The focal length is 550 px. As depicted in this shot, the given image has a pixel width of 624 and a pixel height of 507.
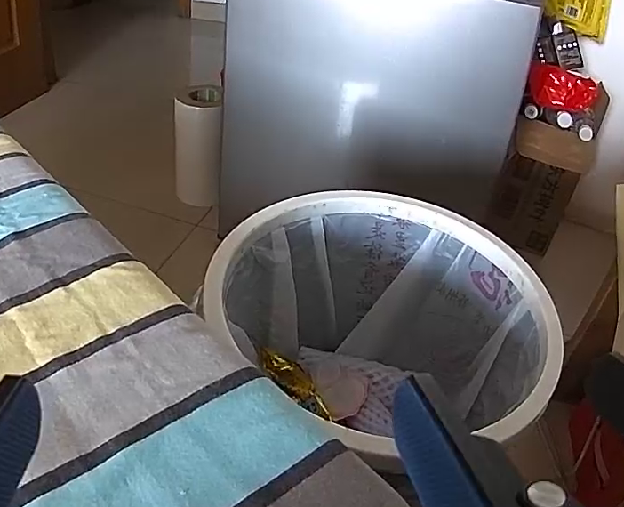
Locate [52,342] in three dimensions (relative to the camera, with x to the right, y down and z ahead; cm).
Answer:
(-11.7, 4.2, 22.7)

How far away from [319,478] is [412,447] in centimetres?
10.4

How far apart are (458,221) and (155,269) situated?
0.730 meters

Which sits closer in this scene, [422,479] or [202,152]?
[422,479]

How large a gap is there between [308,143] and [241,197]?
18.6cm

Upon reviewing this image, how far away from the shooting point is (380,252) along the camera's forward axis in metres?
0.459

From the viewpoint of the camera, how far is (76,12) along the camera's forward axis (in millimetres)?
2519

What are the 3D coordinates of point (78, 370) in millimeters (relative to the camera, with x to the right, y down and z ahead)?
(-99, 51, 216)

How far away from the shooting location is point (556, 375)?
0.307 metres

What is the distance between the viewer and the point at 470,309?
43.2cm

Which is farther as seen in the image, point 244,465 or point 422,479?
point 244,465

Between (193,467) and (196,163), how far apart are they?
1006 millimetres

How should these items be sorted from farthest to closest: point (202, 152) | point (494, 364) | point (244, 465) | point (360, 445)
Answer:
point (202, 152) → point (494, 364) → point (360, 445) → point (244, 465)

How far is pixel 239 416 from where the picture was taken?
8.45 inches

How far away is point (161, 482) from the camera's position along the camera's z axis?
0.184m

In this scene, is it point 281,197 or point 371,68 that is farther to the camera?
point 281,197

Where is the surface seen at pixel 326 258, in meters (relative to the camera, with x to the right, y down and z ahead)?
(0.012, 0.004, 0.449)

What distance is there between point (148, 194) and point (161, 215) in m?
0.093

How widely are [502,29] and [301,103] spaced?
1.100 feet

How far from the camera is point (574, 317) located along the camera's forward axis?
3.482 feet

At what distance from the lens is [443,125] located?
0.795 metres

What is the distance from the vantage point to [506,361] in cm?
38.7

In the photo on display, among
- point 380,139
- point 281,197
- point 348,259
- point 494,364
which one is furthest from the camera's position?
point 281,197
